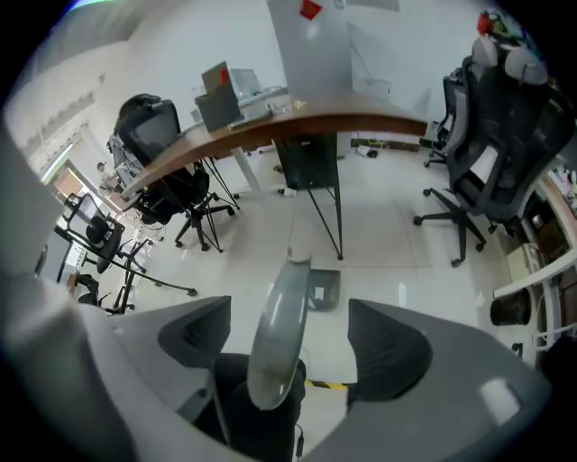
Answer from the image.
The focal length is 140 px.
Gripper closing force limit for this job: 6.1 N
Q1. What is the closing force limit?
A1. The gripper closing force limit is 6.1 N.

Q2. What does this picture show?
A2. A fisheye view of an office with a curved wooden desk, black office chairs and a pale tiled floor, seen past a gripper with two dark fingers.

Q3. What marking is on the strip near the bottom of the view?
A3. The strip has yellow and black markings.

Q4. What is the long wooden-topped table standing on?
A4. The table is standing on a pale tiled floor.

Q5. Which sits closer to the camera, the surface at 278,176 or the surface at 400,214, in this frame?
A5. surface at 400,214

